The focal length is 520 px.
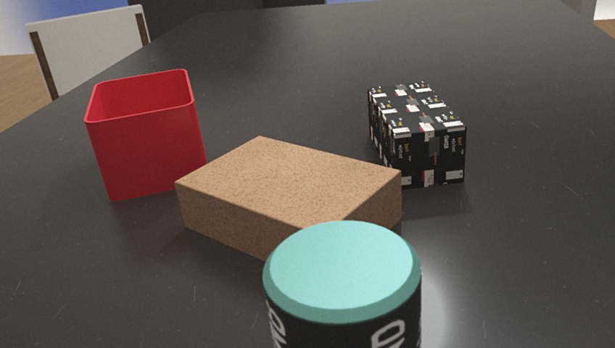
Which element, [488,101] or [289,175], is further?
[488,101]

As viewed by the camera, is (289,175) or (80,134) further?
(80,134)

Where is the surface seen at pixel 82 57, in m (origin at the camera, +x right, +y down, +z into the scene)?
(-0.862, -0.446, 1.992)

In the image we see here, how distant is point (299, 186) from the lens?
43.4 centimetres

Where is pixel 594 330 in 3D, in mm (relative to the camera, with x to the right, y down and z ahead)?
(183, 100, 331)

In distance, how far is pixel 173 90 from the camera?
25.84 inches

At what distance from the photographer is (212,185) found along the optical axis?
1.476 feet

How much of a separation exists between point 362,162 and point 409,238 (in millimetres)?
79

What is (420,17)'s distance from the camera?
1.19 metres

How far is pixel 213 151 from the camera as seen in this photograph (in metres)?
0.64

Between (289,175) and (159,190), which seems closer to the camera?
(289,175)

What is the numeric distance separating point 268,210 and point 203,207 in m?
0.08

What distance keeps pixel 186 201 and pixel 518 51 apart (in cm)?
66.1

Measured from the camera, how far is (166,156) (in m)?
0.54

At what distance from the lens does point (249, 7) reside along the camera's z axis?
212.3cm

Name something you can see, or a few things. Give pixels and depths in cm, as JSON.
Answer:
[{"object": "box", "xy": [417, 135], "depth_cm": 48.3}, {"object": "bin", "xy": [144, 138], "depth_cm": 52.4}]

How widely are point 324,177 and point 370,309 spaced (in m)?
0.24

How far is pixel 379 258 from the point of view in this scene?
240 millimetres
